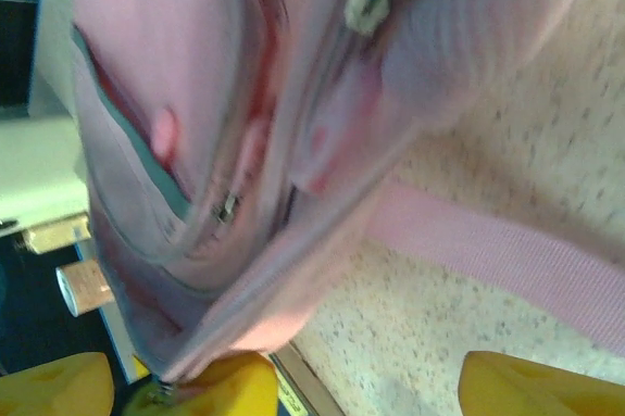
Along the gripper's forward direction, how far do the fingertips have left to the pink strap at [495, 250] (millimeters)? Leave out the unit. 75
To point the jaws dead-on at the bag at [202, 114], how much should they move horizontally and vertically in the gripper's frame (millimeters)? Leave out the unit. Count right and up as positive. (-31, 35)
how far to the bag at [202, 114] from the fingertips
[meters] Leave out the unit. 0.108
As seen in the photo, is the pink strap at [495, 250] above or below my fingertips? above
